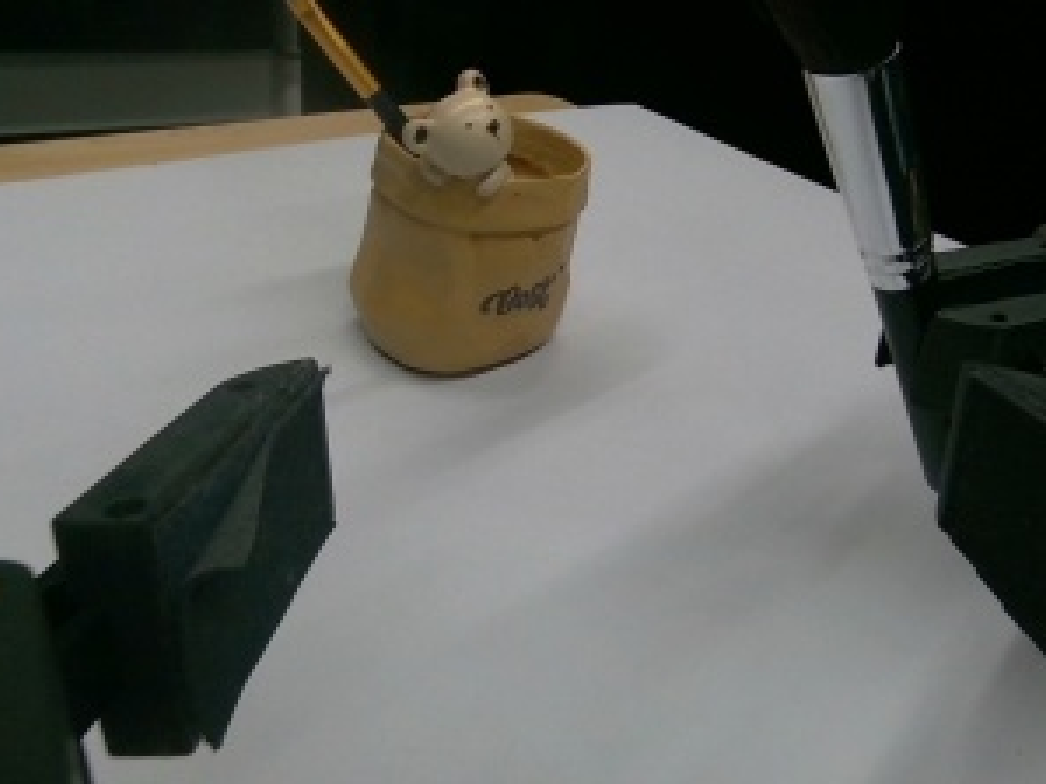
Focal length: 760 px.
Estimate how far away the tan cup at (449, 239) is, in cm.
27.2
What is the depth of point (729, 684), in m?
0.20
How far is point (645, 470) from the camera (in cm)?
26.2
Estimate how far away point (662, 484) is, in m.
0.26
